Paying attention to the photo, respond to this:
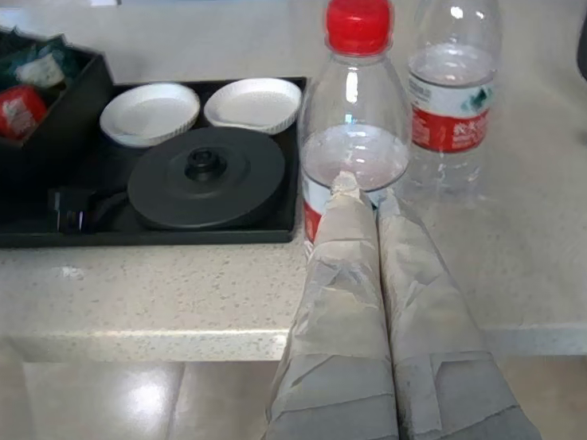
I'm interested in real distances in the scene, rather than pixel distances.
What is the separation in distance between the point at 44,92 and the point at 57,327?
0.869ft

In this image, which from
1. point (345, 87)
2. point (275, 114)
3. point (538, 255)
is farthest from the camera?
point (275, 114)

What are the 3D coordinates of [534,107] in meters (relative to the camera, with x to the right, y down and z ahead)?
(0.231, -0.107, 0.477)

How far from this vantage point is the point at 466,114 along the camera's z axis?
0.360 metres

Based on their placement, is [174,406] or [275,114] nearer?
[275,114]

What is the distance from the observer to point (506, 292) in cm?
33.7

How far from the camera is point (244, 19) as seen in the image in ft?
2.173

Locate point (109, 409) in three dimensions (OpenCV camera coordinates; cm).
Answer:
(-43.1, 44.8, 121.5)

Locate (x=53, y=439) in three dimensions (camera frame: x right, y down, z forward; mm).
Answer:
(-547, 504, 1183)

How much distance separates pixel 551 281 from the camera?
34.0 cm

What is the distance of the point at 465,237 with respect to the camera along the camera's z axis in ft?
1.226

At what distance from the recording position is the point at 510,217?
384 millimetres

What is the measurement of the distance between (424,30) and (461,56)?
3.2cm

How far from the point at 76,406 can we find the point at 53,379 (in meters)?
0.105

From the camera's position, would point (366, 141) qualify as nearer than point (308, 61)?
Yes

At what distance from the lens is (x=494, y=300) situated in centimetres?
33.4

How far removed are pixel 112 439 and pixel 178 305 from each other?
3.201 ft

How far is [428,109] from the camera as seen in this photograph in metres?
0.369

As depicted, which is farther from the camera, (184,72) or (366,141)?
(184,72)

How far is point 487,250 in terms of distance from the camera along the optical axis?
1.192ft

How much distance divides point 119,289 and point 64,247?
6.7 cm

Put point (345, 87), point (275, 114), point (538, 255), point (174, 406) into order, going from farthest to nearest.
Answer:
point (174, 406), point (275, 114), point (538, 255), point (345, 87)

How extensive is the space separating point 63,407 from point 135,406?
7.10 inches
